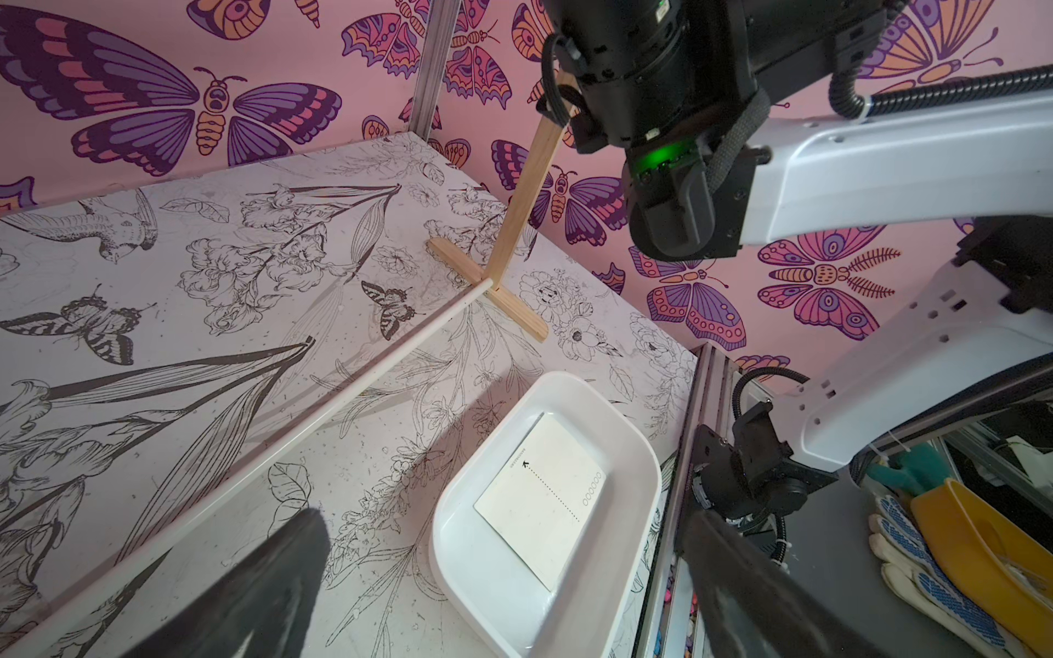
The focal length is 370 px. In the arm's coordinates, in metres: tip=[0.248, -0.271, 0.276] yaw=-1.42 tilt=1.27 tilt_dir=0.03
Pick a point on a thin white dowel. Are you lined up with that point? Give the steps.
Thin white dowel: pixel (107, 583)
Where the gripper would land if lowered vertically: (377, 650)
Gap right in the image ~ -0.180 m
Gap up in the image ~ 0.025 m
Image right, in the arm's axes = (cos(yaw), sin(yaw)) = (cos(-1.42), sin(-1.42)) = (0.150, -0.989)
Image up, in the arm's axes = (-sin(yaw), cos(yaw)) = (0.989, 0.150)
Move = gap right * image right + gap up * image up = -0.180 * (0.150, -0.989) + 0.025 * (0.989, 0.150) = (-0.002, 0.182) m
Target = tip + move = (0.248, -0.271) + (-0.002, 0.182) = (0.246, -0.089) m
Length of the move = sqrt((-0.002)**2 + 0.182**2) = 0.182 m
Lined up (within 0.02 m)? 0.182 >= 0.02, so no
